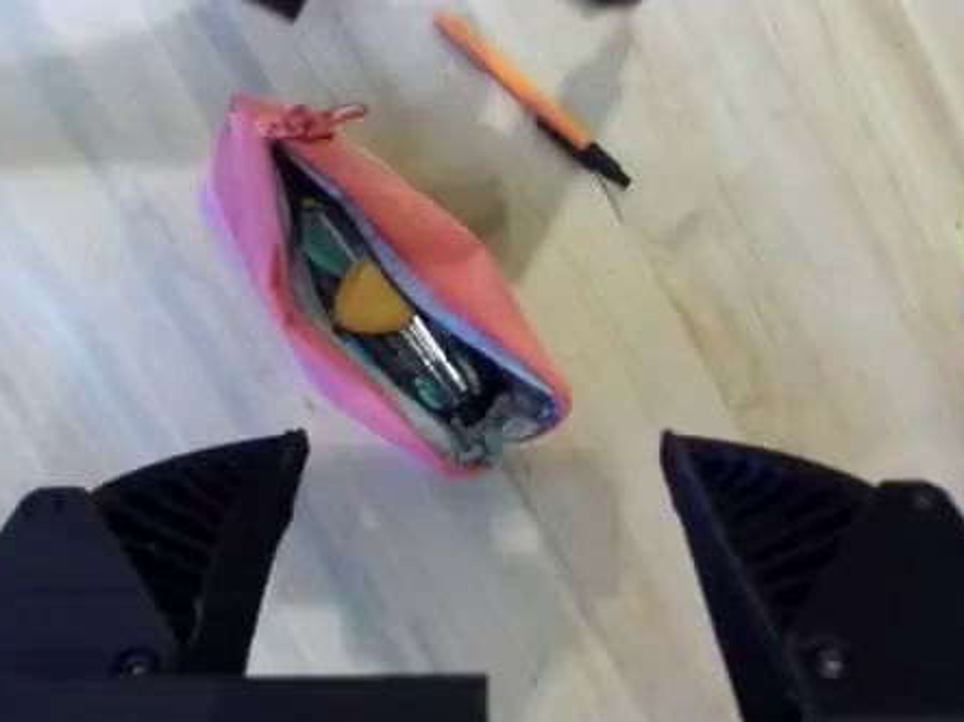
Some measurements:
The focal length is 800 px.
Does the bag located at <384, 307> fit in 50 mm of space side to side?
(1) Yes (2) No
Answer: (2)
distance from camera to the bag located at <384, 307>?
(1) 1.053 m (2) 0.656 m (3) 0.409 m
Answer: (3)
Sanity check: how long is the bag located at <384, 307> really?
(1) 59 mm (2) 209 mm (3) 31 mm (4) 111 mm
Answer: (2)
